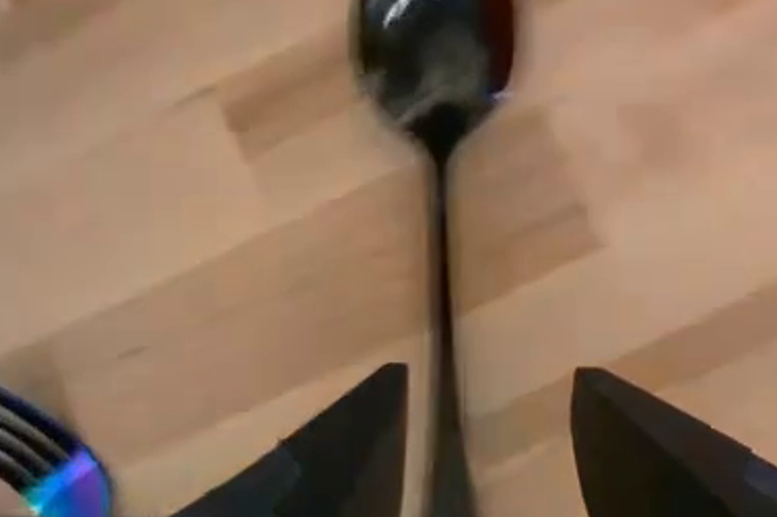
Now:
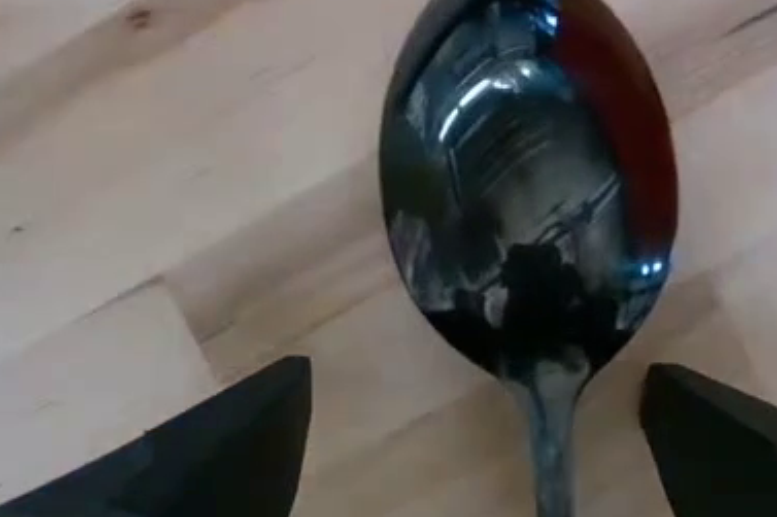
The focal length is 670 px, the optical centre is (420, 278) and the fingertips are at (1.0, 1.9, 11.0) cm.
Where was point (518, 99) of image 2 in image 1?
[435, 3]
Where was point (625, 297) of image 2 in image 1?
[485, 110]
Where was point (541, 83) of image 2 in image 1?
out of view
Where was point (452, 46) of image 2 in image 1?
out of view
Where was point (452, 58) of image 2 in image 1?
out of view
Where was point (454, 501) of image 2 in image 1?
[386, 236]
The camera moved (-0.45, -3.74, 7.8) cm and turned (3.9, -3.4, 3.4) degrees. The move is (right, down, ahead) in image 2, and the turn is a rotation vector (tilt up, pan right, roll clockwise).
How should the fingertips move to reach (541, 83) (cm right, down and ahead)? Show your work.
Same point in image 1: out of view, so can't triangulate
Estimated depth ≈ 9.2 cm
Right of the camera = (x − centre x) × depth / focal length = (541 − 420) × 9.2 / 670 = 1.7 cm
Down from the camera = (y − centre y) × depth / focal length = (83 − 278) × 9.2 / 670 = -2.7 cm
Offset = (right, down, depth) − fingertips = (1.7, -2.7, 9.2) − (1.0, 1.9, 11.0) = (0.7, -4.6, -1.8) cm
Between the fingers? no
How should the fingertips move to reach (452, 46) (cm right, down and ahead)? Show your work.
Same point in image 1: out of view, so can't triangulate
Estimated depth ≈ 9.6 cm
Right of the camera = (x − centre x) × depth / focal length = (452 − 420) × 9.6 / 670 = 0.5 cm
Down from the camera = (y − centre y) × depth / focal length = (46 − 278) × 9.6 / 670 = -3.3 cm
Offset = (right, down, depth) − fingertips = (0.5, -3.3, 9.6) − (1.0, 1.9, 11.0) = (-0.5, -5.2, -1.4) cm
Between the fingers? no
